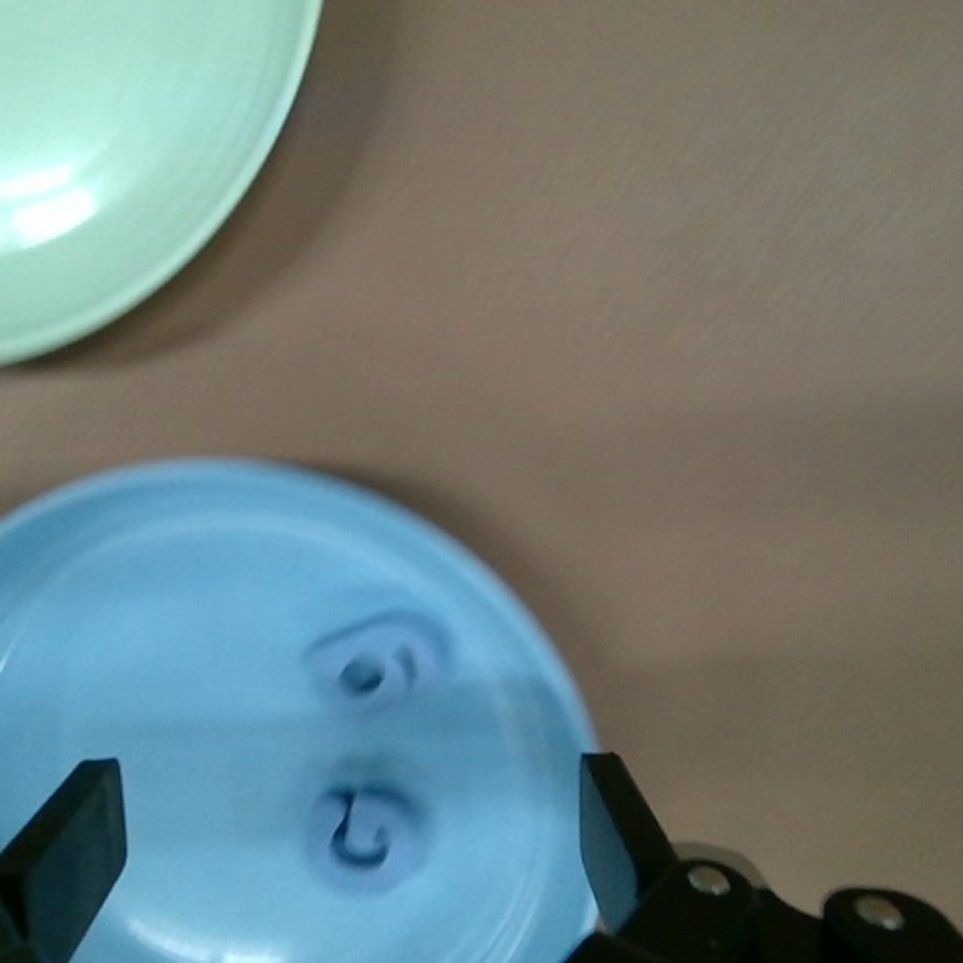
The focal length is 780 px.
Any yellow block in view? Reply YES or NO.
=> NO.
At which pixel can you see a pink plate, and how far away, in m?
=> Pink plate not found.
Looking at this frame, how far are the fingertips from the blue plate @ (23, 663)? In m, please.
=> 0.107 m.
